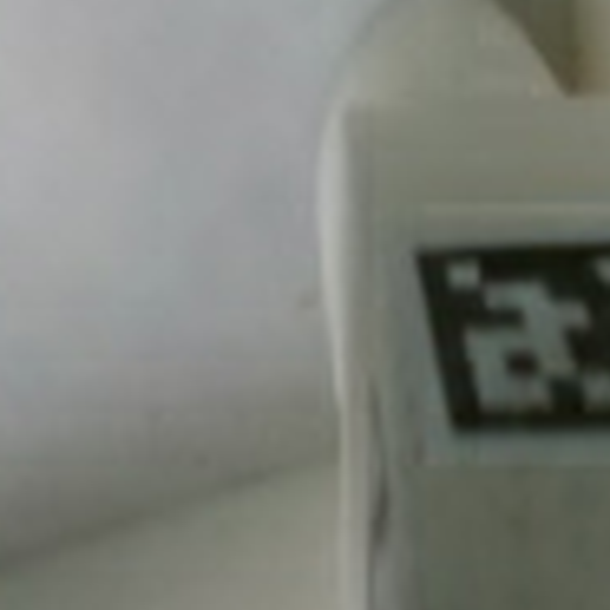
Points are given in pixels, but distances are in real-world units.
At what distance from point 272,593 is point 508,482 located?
65 mm

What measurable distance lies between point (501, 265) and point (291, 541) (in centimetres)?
5.6

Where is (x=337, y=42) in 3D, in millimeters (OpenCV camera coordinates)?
(4, -19, 132)

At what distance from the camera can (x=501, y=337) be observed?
8.0cm

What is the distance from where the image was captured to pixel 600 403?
2.94 inches

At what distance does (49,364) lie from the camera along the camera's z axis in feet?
0.46

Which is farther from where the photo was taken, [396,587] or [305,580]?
[305,580]

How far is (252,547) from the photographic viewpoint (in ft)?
0.45

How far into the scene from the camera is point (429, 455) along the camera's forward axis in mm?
71

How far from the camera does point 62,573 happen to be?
141mm

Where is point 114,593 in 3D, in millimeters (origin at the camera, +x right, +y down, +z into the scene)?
(-25, 21, 137)

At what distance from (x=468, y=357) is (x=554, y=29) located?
0.201 ft

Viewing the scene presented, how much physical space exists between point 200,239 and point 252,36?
0.02 metres

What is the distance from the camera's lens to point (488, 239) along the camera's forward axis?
3.51 inches

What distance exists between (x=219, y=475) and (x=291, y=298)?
18mm

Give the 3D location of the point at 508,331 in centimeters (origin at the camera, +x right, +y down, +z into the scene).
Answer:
(1.6, 0.1, 8.1)

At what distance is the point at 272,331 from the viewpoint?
0.459 ft

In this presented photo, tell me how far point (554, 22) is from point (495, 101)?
0.03 metres

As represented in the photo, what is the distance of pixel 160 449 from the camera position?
0.469ft

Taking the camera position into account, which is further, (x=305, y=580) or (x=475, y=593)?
(x=305, y=580)
